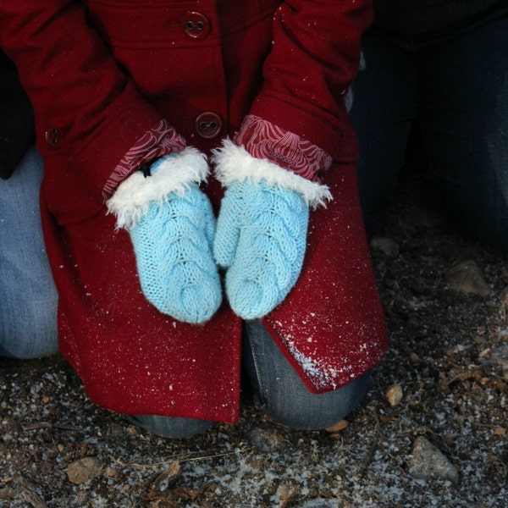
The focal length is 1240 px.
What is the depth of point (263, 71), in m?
1.645
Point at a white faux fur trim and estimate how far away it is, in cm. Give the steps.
Position in the image: (264, 171)
Endpoints: (212, 155), (332, 198)
Span in the image = √((332 - 212)² + (198 - 155)²) = 127 px
True span ≈ 16.5 cm
Depth = focal length · true span / span in the image = 1240 · 16.5 / 127 = 161.1 cm
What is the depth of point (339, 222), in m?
1.686
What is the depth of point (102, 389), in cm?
165.2
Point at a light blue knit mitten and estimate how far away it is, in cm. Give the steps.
Position in the image: (174, 245)
Endpoints: (157, 162), (191, 323)
Span in the image = √((191 - 157)² + (323 - 162)²) = 165 px
True span ≈ 21.0 cm
Depth = focal length · true span / span in the image = 1240 · 21.0 / 165 = 157.8 cm
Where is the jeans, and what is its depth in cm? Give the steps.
Position in the image: (273, 393)
Endpoints: (130, 416), (367, 383)
Span in the image = √((367 - 130)² + (416 - 383)²) = 239 px
True span ≈ 33.0 cm
Depth = focal length · true span / span in the image = 1240 · 33.0 / 239 = 171.2 cm
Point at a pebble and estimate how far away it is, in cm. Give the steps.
Position in the image: (431, 463)
Endpoints: (413, 449), (456, 483)
Span in the image = √((456 - 413)² + (483 - 449)²) = 55 px
True span ≈ 7.6 cm
Depth = focal length · true span / span in the image = 1240 · 7.6 / 55 = 171.3 cm
